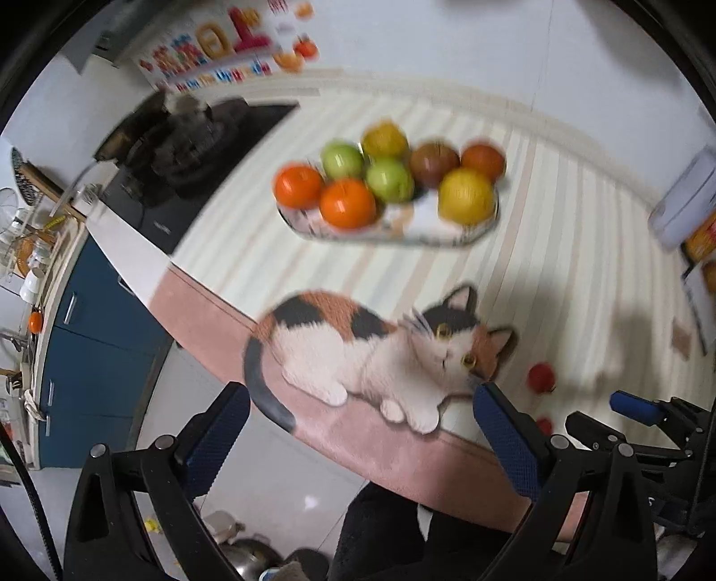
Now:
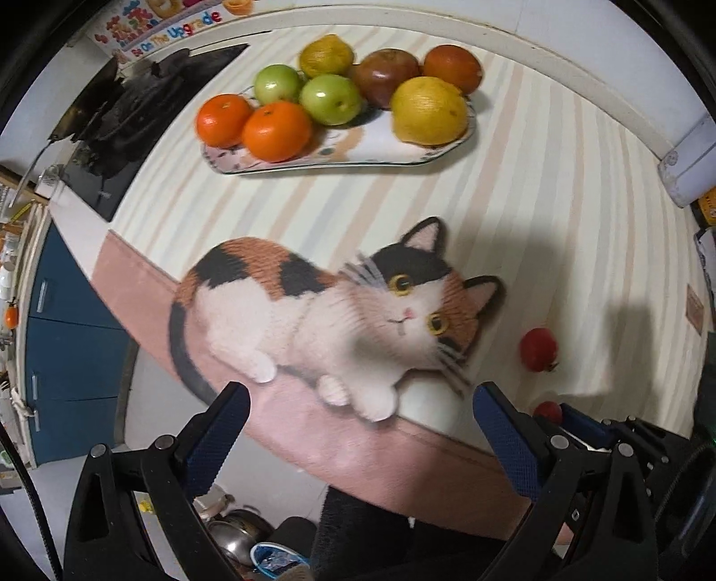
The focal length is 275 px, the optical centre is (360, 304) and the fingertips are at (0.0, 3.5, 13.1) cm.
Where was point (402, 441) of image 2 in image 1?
[442, 448]
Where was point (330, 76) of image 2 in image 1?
[390, 163]
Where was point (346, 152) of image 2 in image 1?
[402, 228]
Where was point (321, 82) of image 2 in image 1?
[385, 168]
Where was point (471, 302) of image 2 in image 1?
[493, 345]
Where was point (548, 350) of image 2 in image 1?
[548, 378]
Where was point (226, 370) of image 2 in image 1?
[301, 395]
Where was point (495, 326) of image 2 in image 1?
[510, 362]
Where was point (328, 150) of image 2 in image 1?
[389, 224]
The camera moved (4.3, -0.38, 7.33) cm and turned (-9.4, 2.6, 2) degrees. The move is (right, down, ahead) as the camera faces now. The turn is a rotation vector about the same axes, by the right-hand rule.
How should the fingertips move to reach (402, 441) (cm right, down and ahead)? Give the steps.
Same point in image 1: (442, 448)
Lens distortion: too large to triangulate
Depth ≈ 18.7 cm
Right of the camera ≈ 3.1 cm
Down from the camera ≈ 10.3 cm
Offset = (right, down, depth) − fingertips = (3.1, 10.3, 18.7) − (0.0, 3.5, 13.1) = (3.1, 6.8, 5.6) cm
If I closed now, would that point be between the fingertips? no
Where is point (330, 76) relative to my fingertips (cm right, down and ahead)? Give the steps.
Same point in image 1: (390, 163)
Lens distortion: too large to triangulate
Depth ≈ 18.2 cm
Right of the camera ≈ -2.7 cm
Down from the camera ≈ -20.3 cm
Offset = (right, down, depth) − fingertips = (-2.7, -20.3, 18.2) − (0.0, 3.5, 13.1) = (-2.7, -23.8, 5.1) cm
If I closed now, would that point be between the fingertips? no
